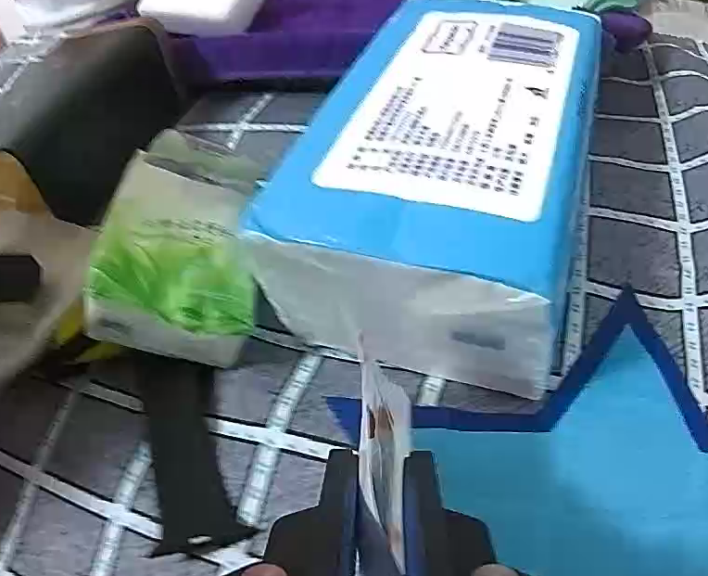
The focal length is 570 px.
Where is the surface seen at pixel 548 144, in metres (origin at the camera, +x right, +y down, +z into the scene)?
(0.056, -0.042, 0.156)

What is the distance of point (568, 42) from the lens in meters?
0.191

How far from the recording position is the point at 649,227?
203 mm

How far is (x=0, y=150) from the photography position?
0.697ft

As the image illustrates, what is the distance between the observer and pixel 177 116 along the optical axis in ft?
1.010

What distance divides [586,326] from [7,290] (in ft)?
0.662

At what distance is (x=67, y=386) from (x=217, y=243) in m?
0.084

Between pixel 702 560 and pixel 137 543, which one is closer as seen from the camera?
pixel 702 560

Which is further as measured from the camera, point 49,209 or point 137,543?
point 49,209

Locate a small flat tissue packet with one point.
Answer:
(384, 443)

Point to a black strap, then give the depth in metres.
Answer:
[185,461], 0.169 metres

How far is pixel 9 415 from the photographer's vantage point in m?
0.196

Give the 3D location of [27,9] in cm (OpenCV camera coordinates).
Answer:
(-35.7, -30.6, 49.5)

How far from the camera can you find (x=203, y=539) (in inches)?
6.04

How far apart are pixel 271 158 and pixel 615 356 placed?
0.178 metres

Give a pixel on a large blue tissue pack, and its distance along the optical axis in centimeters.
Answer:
(447,192), 14.9 centimeters

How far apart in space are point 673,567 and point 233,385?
147 mm

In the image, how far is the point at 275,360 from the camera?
0.192 m

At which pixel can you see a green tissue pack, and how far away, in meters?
(178,267), 0.182 meters

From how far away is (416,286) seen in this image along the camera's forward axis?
0.474 ft

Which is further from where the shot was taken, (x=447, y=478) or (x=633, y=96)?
(x=633, y=96)
